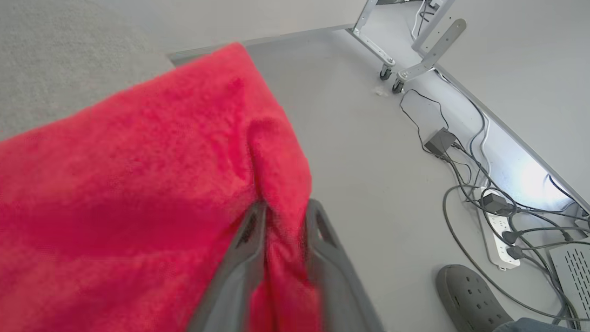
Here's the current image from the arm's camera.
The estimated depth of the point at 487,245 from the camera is 62.9 cm.
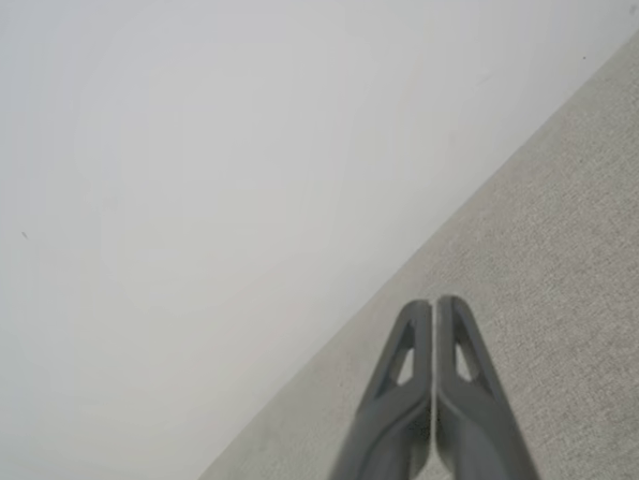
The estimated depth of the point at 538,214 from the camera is 30.4 cm.
